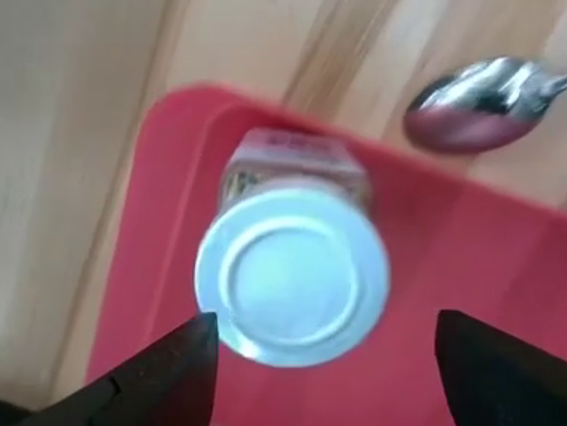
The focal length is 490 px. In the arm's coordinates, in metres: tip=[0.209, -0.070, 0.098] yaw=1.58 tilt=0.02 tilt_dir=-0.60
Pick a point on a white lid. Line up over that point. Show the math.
White lid: at (291, 276)
Spot straight below the gripper: (327, 325)
Error right in the picture ≈ -0.008 m
Error up in the picture ≈ 0.011 m
Picture right, in the arm's axes = (cos(yaw), sin(yaw)) = (cos(1.58), sin(1.58)) = (-0.009, 1.000)
Picture up, in the arm's axes = (-sin(yaw), cos(yaw)) = (-1.000, -0.009)
Move = error right · picture right + error up · picture up = -0.008 · (-0.009, 1.000) + 0.011 · (-1.000, -0.009) = (-0.011, -0.008) m
Target = tip + move = (0.209, -0.070) + (-0.011, -0.008) = (0.198, -0.078) m
Length of the move = √((-0.011)² + (-0.008)²) = 0.014 m
Lined up already (within 0.02 m)? 0.014 < 0.02, so yes
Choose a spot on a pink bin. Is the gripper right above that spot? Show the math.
Pink bin: at (504, 285)
Spot straight below the gripper: (327, 325)
Error right in the picture ≈ 0.092 m
Error up in the picture ≈ -0.044 m (measured parallel to the ground, though from here the point appears above the landing spot)
Picture right, in the arm's axes = (cos(yaw), sin(yaw)) = (cos(1.58), sin(1.58)) = (-0.009, 1.000)
Picture up, in the arm's axes = (-sin(yaw), cos(yaw)) = (-1.000, -0.009)
Move = error right · picture right + error up · picture up = 0.092 · (-0.009, 1.000) + (-0.044) · (-1.000, -0.009) = (0.043, 0.092) m
Target = tip + move = (0.209, -0.070) + (0.043, 0.092) = (0.252, 0.022) m
Length of the move = √(0.043² + 0.092²) = 0.102 m
Lined up (within 0.02 m)? 0.102 ≥ 0.02, so no
